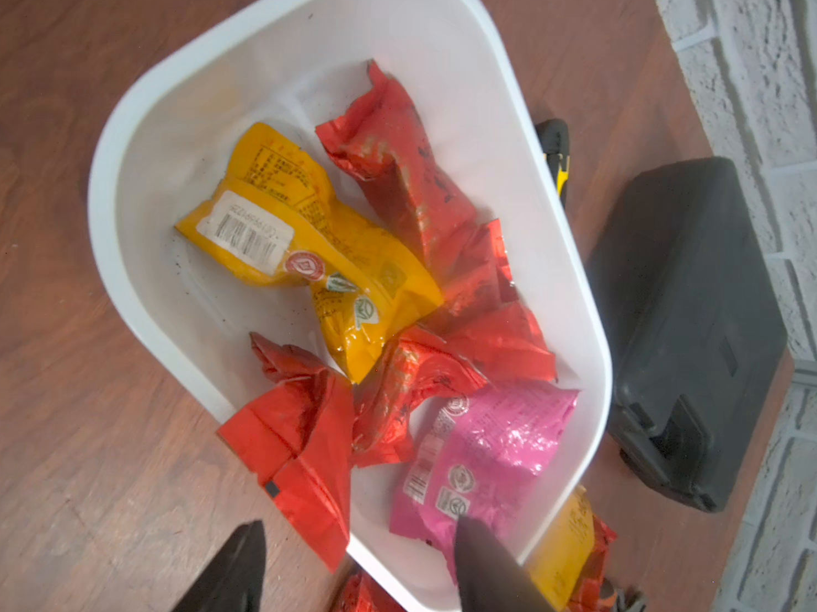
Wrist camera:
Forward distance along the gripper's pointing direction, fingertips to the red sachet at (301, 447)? approx. 2.0 centimeters
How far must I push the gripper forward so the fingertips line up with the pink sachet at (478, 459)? approx. 9.1 centimeters
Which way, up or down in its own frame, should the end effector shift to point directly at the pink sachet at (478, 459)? down
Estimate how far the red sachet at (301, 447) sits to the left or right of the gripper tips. left by 1.9 centimeters
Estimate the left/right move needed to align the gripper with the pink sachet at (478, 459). right by 6.4 centimeters
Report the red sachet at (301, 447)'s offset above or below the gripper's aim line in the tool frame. up by 0.7 centimeters
